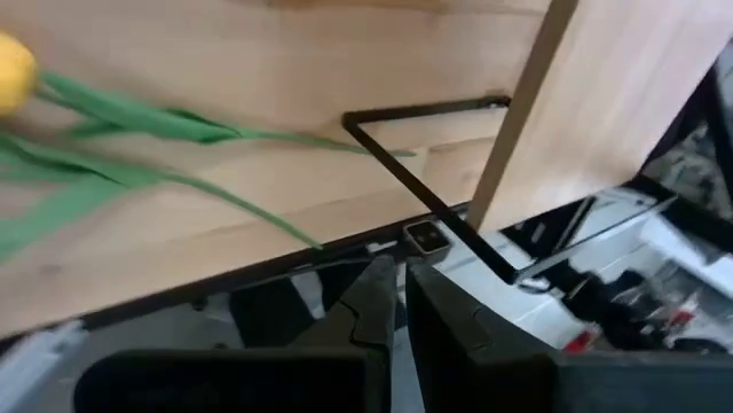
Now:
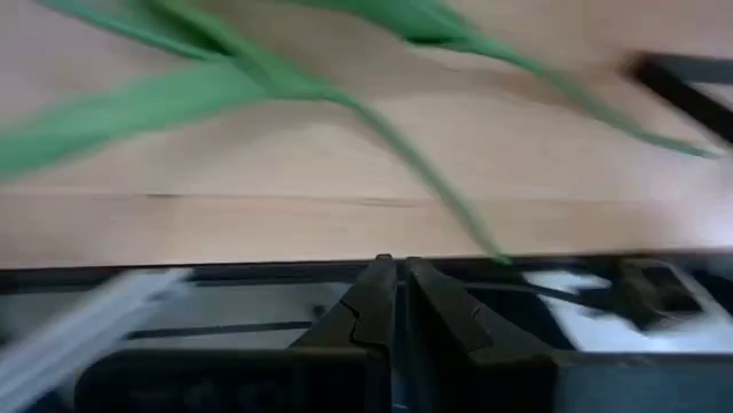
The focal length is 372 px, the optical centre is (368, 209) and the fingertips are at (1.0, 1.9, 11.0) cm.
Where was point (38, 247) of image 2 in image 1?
out of view
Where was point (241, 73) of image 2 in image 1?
[105, 181]
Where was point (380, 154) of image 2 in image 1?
[207, 201]
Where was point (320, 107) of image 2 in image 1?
[159, 184]
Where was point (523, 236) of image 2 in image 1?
[326, 229]
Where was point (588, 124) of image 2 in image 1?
[337, 154]
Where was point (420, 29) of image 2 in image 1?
[205, 134]
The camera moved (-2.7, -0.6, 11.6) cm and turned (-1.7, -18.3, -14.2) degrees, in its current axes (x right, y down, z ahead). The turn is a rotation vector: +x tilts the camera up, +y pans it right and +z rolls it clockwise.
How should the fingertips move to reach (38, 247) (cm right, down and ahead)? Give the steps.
Same point in image 1: out of view, so can't triangulate
Depth ≈ 18.3 cm
Right of the camera ≈ -16.5 cm
Down from the camera ≈ 1.9 cm
Offset = (right, down, depth) - fingertips = (-16.5, 1.9, 18.3) - (1.0, 1.9, 11.0) = (-17.5, 0.0, 7.3) cm
If I closed now, would that point be between the fingertips? no
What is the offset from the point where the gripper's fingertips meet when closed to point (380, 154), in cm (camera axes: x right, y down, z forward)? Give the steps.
Same point in image 1: (207, 201)
Lens distortion: small
Corrected for the turn = (207, 201) rotated by (1.7, 18.3, 14.2) degrees = (341, 169)
Parallax in x = 341 - 380 = -39 px
Pixels from centre = 341 - 368 = -27 px
Depth = (focal length * move right - pixels from centre * move ahead) / parallax = (372 * (-2.7) - (-27) * 11.6) / (-39) = (-1004.4 - (-313.2)) / (-39) = -691.2 / (-39) = 17.7 cm
Right of the camera = (x - centre x) * depth / focal length = (380 - 368) * 17.7 / 372 = 0.6 cm
Down from the camera = (y - centre y) * depth / focal length = (154 - 209) * 17.7 / 372 = -2.6 cm
Offset = (right, down, depth) - fingertips = (0.6, -2.6, 17.7) - (1.0, 1.9, 11.0) = (-0.4, -4.5, 6.7) cm
If I closed now, would that point be between the fingertips? no
